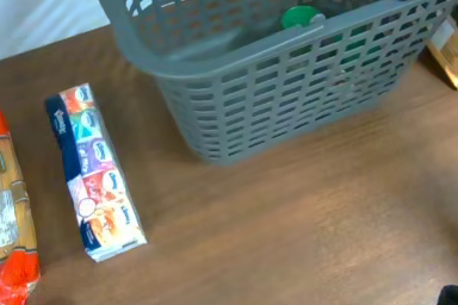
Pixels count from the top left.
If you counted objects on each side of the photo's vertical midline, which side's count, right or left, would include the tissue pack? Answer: left
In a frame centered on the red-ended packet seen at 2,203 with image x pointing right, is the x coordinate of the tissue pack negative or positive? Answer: positive
